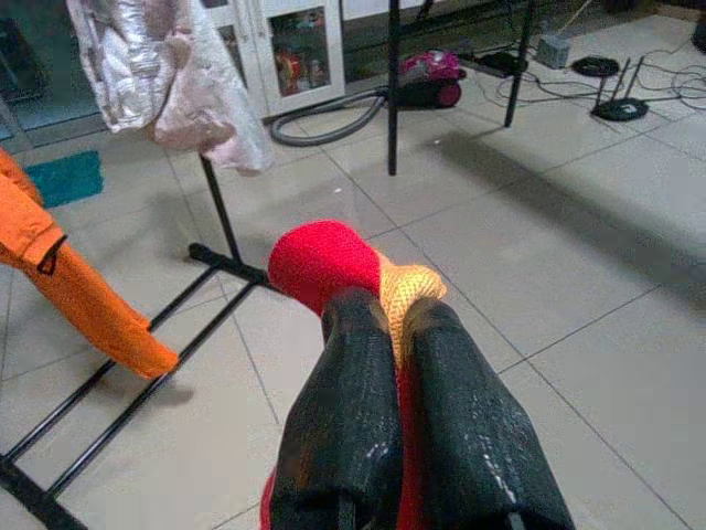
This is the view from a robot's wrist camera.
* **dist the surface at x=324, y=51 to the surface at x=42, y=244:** 1.255 m
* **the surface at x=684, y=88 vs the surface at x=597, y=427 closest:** The surface at x=597, y=427
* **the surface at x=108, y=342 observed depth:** 0.773 m
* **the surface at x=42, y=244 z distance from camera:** 0.620 m
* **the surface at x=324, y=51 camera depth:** 1.582 m
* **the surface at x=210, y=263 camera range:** 1.171 m
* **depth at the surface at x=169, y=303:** 1.099 m
